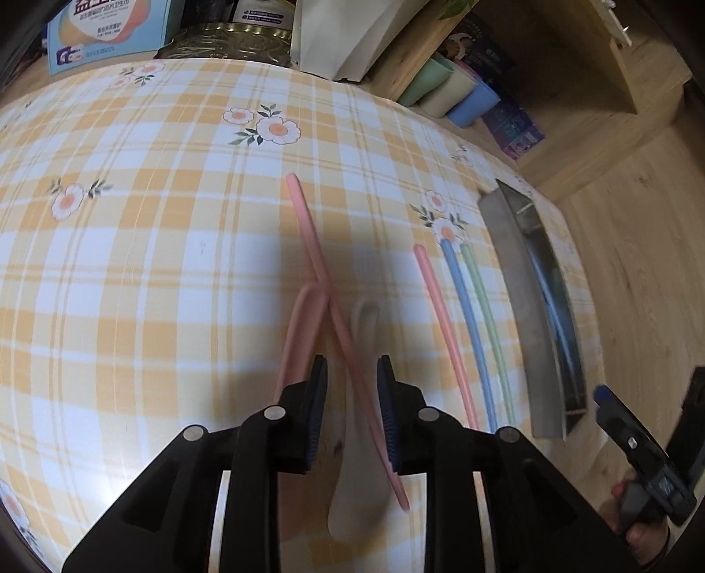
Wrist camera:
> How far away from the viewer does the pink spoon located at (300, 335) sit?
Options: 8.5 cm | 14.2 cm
14.2 cm
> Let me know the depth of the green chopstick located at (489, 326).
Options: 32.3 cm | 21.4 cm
21.4 cm
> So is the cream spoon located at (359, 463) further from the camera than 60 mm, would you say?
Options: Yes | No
Yes
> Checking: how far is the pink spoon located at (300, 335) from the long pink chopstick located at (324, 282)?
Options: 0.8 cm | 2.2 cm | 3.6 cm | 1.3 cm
3.6 cm
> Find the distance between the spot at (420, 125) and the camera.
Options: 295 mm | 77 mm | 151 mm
295 mm
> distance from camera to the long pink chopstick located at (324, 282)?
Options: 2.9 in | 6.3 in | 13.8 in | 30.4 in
6.3 in
